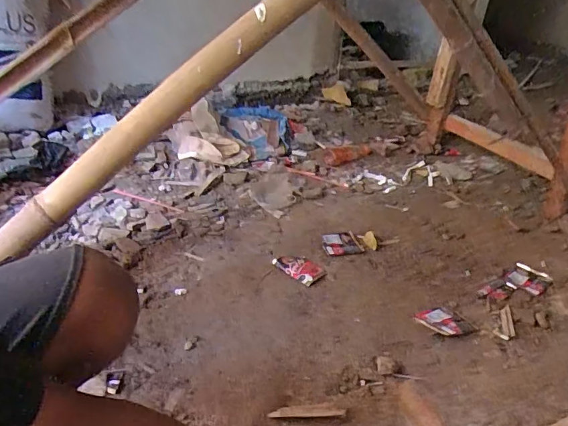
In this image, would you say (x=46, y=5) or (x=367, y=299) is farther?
(x=46, y=5)

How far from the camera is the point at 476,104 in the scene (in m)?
2.216

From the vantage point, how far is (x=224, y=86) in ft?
5.737

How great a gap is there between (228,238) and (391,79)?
136.3 centimetres

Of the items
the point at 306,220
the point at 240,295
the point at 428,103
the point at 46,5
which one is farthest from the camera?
the point at 428,103

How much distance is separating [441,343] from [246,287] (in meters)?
0.407

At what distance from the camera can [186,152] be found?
4.763ft

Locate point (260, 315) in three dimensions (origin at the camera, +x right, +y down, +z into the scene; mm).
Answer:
(-47, 202, 879)

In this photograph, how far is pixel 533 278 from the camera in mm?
1060

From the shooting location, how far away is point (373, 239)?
3.664 feet

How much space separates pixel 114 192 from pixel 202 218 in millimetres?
273

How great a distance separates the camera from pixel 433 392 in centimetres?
76.3

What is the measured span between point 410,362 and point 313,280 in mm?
259

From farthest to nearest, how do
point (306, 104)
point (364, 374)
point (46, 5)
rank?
point (306, 104), point (46, 5), point (364, 374)

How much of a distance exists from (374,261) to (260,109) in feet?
3.015

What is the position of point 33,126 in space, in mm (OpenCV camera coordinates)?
(-821, -284, 1453)

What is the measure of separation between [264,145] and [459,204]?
65.9 centimetres

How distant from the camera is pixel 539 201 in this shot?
1425 mm

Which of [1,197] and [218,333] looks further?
[1,197]

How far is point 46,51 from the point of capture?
1037mm

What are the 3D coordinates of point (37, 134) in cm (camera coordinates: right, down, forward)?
(-79.9, -25.2, 143.6)

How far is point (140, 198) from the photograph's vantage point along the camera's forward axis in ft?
4.062

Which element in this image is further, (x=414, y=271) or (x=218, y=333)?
(x=414, y=271)
